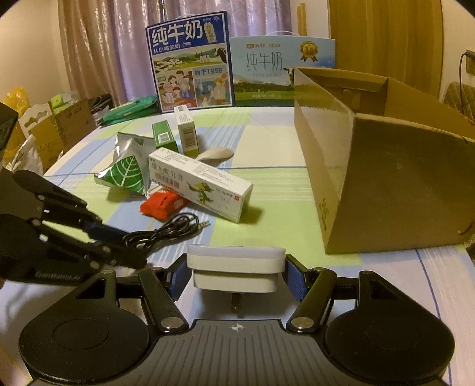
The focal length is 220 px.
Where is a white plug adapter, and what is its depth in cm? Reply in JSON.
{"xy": [236, 259], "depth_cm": 11.1}
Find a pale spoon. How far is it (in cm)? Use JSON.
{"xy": [215, 154], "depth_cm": 33.3}
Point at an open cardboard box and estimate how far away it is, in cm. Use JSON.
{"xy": [400, 184], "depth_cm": 13.3}
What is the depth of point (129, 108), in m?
0.577
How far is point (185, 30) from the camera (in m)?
0.430
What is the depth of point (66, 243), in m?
0.117
